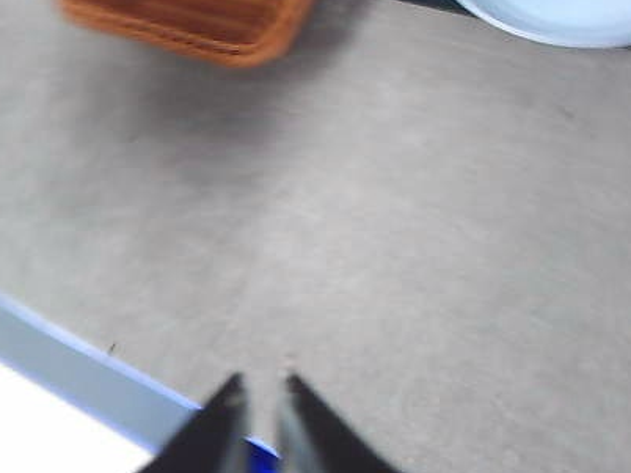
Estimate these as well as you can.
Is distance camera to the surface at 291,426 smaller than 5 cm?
no

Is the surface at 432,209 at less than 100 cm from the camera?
yes

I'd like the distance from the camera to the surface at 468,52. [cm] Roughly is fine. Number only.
46

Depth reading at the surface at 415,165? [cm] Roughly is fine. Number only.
45

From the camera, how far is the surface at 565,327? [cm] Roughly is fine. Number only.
40

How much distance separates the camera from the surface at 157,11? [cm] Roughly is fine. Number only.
53

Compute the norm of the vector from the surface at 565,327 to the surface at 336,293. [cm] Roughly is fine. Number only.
13

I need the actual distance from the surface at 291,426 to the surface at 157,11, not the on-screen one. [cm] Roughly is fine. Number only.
48

